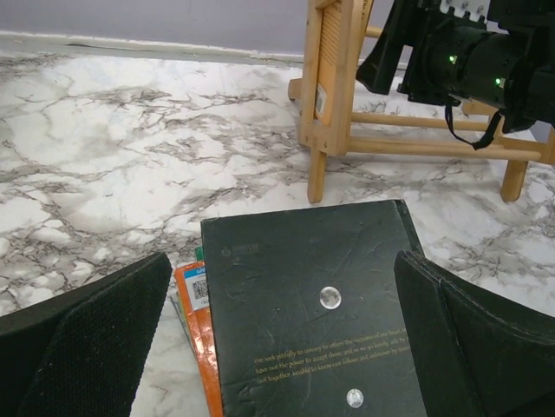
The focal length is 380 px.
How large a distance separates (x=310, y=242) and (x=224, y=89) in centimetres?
39.3

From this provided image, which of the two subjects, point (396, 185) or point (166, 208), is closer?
point (166, 208)

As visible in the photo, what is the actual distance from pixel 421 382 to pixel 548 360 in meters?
0.07

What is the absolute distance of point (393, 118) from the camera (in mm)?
567

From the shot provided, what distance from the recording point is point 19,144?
454mm

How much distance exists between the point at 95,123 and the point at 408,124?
0.44 m

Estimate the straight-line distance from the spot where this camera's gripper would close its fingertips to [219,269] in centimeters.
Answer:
9.8

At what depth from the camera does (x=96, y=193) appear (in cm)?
44.6

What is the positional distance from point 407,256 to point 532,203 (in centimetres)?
61.4

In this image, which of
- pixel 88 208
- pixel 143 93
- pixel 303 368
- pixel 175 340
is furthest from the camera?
pixel 143 93

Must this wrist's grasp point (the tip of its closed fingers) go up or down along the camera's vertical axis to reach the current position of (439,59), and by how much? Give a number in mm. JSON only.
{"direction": "up", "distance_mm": 159}

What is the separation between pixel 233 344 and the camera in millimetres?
218

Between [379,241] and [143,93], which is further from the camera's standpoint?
[143,93]

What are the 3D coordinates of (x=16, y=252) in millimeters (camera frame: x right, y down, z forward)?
(-266, 45, 395)

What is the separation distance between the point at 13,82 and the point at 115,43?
0.15 meters

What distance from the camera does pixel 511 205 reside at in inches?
23.42

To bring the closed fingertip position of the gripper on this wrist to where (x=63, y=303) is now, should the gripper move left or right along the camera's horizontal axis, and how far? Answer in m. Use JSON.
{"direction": "left", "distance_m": 0.053}

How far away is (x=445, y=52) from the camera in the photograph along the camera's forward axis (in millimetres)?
333

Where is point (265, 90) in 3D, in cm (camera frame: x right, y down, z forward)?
(-1.8, -18.3, 59.1)

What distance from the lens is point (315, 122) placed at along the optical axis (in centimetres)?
48.7

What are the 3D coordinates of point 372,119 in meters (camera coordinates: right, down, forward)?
(0.144, -0.134, 0.560)

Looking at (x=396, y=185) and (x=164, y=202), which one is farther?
(x=396, y=185)

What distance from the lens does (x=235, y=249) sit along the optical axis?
0.24 meters

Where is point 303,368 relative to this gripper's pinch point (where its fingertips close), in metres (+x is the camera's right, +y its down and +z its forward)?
(0.013, 0.072, 0.066)

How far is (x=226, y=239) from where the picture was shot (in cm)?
24.7

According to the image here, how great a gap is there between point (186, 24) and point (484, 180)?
0.54 metres

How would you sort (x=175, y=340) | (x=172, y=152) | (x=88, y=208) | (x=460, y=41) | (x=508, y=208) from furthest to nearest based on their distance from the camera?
(x=508, y=208) > (x=172, y=152) > (x=88, y=208) > (x=175, y=340) > (x=460, y=41)
